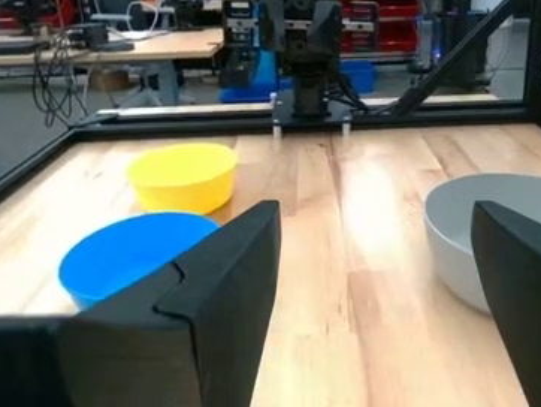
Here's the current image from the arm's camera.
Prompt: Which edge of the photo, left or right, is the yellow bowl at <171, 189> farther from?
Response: right

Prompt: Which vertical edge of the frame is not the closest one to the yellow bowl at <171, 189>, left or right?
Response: right

